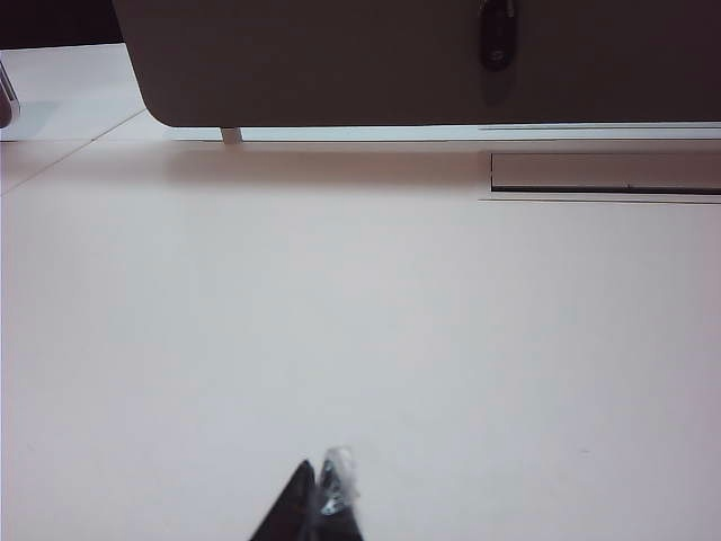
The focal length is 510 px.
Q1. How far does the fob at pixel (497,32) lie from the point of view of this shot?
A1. 50.6 centimeters.

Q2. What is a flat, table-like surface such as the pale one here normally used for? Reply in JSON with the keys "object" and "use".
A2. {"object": "pale flat surface", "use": "holding items and working on"}

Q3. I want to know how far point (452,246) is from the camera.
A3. 41.1 centimeters.

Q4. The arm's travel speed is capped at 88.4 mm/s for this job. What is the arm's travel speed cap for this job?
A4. 88.4 mm/s

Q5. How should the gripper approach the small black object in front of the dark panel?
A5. Slowly, without bumping the panel.

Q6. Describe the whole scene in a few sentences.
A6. A wide, pale, mostly empty flat surface fills most of the view. A dark panel with a rounded lower corner runs across the top, with a small black rounded object against it. The dark tip of the gripper, with something shiny and silvery on it, pokes in at the bottom.

